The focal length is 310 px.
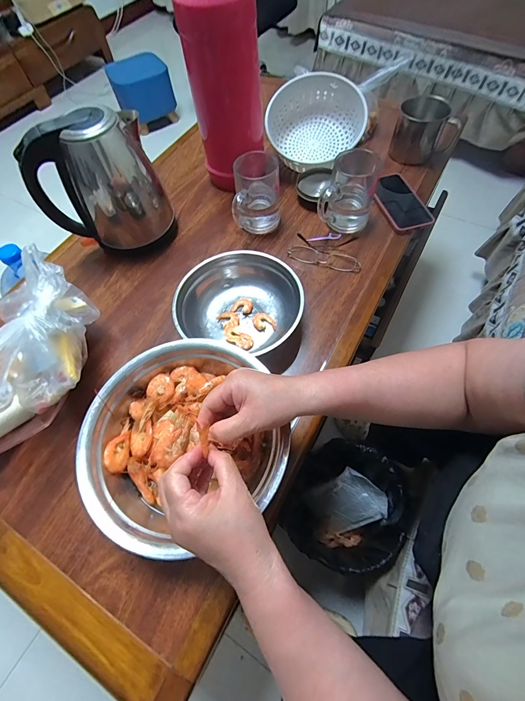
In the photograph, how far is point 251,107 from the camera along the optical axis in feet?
2.001

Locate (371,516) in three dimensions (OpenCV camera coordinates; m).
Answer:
(0.242, 0.369, 0.700)

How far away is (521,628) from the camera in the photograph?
0.204 metres

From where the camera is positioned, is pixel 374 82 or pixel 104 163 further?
pixel 374 82

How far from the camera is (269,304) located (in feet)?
1.807

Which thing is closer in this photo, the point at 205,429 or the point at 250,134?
the point at 205,429

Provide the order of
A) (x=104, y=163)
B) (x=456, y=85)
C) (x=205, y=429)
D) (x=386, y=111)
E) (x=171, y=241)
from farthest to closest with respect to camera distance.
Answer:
(x=456, y=85), (x=386, y=111), (x=171, y=241), (x=104, y=163), (x=205, y=429)

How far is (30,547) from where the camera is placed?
404 millimetres

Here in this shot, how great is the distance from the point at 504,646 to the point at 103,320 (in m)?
0.612

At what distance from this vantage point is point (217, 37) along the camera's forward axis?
0.508 metres

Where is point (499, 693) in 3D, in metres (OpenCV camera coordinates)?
(0.147, 0.213, 0.195)

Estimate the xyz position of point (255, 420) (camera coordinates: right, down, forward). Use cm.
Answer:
(-0.7, 6.8, 30.6)

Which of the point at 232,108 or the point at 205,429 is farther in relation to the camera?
the point at 232,108

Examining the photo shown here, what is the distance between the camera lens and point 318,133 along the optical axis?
0.718m

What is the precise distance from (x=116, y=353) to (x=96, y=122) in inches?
13.84

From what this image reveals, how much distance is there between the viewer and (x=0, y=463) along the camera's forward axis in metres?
0.455

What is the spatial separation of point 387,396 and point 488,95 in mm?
1550

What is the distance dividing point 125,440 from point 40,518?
0.153 m

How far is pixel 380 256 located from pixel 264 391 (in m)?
0.403

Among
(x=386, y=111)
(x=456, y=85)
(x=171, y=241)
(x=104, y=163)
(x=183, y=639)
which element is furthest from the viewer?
(x=456, y=85)

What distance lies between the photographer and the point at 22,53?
1693mm

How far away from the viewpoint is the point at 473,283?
43.64 inches

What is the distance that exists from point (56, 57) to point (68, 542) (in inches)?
99.56
